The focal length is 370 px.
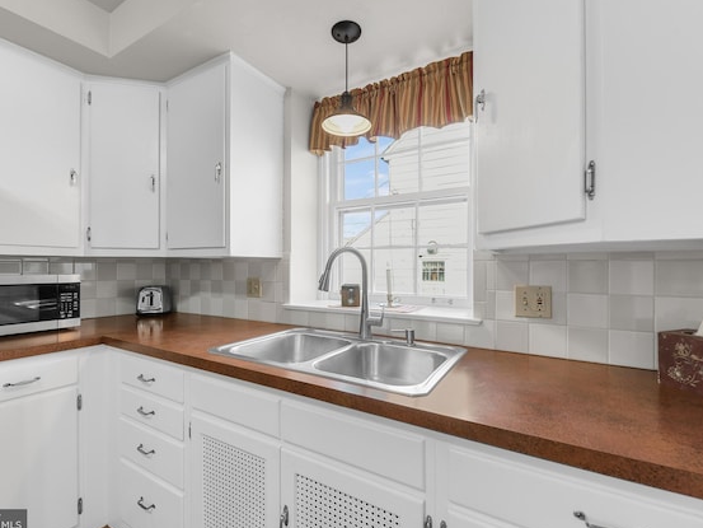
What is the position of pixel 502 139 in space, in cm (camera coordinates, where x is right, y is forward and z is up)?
(44, 106, 36)

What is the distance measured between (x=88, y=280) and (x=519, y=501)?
7.91 ft

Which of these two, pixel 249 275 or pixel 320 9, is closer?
pixel 320 9

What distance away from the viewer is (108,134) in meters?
1.88

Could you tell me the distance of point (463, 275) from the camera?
176 cm

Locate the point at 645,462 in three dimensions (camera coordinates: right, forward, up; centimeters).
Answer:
(50, 63, -34)

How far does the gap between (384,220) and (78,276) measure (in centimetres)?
155

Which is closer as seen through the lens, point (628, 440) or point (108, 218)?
point (628, 440)

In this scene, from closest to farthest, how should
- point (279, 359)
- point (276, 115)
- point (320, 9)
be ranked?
point (320, 9)
point (279, 359)
point (276, 115)

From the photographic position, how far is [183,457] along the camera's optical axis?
134 cm

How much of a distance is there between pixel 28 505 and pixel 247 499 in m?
0.92

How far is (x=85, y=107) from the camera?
184 centimetres

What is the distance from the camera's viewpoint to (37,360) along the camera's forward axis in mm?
1402

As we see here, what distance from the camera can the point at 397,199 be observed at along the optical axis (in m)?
1.95

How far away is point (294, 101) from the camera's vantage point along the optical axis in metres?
2.02

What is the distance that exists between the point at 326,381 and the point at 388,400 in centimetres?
22

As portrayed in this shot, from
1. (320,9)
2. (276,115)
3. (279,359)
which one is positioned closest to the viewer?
(320,9)

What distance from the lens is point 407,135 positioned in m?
1.94

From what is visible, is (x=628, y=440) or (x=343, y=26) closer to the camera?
(x=628, y=440)

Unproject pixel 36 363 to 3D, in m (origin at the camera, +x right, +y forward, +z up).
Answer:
(-1.22, 1.39, -0.38)

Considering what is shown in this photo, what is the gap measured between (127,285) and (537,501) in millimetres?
2444

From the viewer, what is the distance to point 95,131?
1858 millimetres

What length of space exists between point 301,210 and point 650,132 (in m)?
1.58
